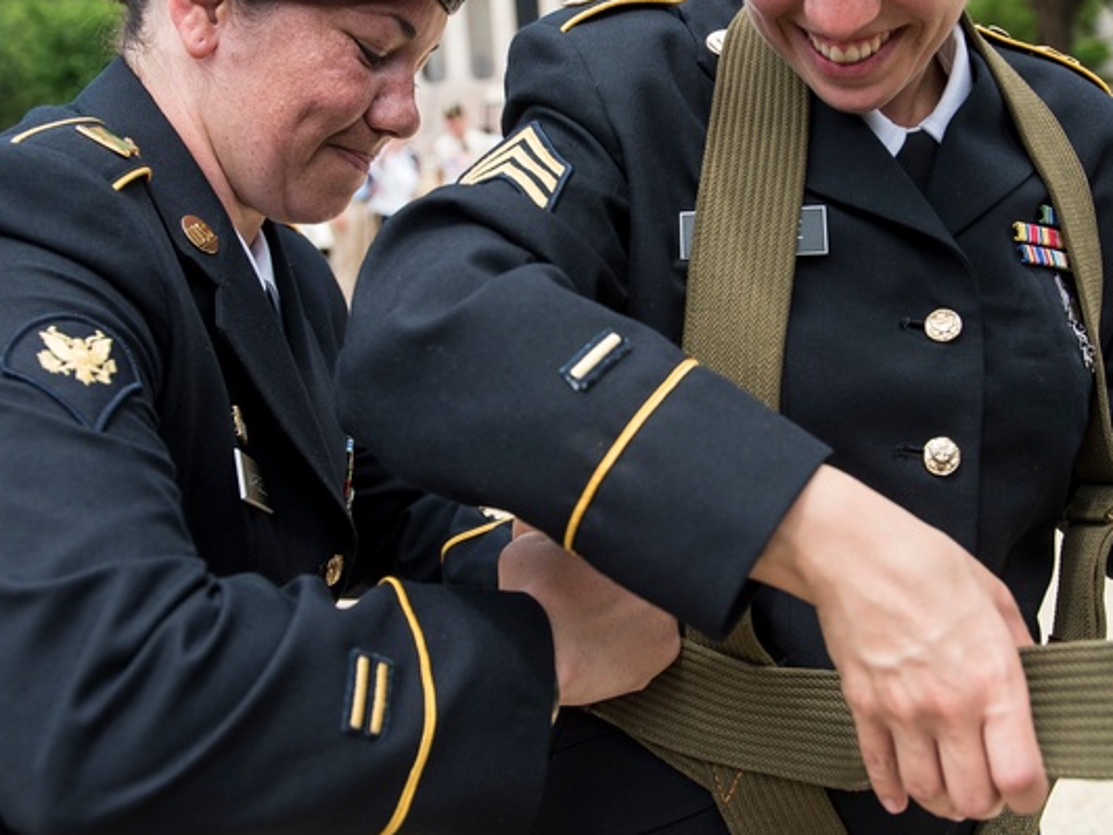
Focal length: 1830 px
measured depth of the gold sleeve braid stripe at 423,716 (cm): 91
the name tag on uniform at 804,231 tip-to-tip length (cm): 8
the name tag on uniform at 804,231 camera depth (cm): 102
